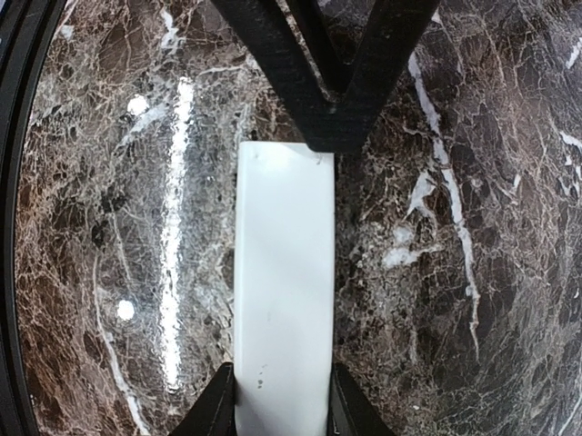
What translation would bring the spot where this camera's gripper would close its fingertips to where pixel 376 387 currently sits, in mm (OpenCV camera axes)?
(42, 23, 27)

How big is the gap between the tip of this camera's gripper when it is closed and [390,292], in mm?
57

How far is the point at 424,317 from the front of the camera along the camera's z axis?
12.1 centimetres

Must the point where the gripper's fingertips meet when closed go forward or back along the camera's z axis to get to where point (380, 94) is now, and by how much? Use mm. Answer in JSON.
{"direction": "back", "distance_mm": 25}

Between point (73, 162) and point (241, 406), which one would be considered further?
point (73, 162)

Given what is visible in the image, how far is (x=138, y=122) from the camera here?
12.6 centimetres

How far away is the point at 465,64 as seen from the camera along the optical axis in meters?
0.12

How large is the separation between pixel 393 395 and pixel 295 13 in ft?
0.55

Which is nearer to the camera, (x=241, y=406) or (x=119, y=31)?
(x=241, y=406)

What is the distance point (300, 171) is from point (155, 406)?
4.99 inches

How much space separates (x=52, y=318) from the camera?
124mm

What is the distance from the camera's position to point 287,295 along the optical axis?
0.08 m

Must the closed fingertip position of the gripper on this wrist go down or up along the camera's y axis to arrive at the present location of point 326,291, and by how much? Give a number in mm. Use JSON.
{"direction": "up", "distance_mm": 32}

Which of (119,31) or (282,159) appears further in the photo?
(119,31)

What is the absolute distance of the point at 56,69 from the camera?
5.08 inches

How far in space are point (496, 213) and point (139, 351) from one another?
6.94 inches

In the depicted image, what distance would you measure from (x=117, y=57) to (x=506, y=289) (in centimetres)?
22.3

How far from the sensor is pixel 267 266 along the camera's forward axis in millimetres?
85

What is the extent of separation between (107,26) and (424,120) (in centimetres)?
17.0

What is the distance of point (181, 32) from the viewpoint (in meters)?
0.13

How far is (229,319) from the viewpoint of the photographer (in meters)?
0.12

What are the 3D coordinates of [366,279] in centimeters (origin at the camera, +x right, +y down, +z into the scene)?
(3.4, 2.5, 12.2)

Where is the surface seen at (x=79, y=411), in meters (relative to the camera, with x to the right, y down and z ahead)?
(-0.110, 0.104, 0.122)

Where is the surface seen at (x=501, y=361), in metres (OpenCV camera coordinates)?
(0.111, 0.072, 0.119)

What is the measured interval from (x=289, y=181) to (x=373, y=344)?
8.1 cm
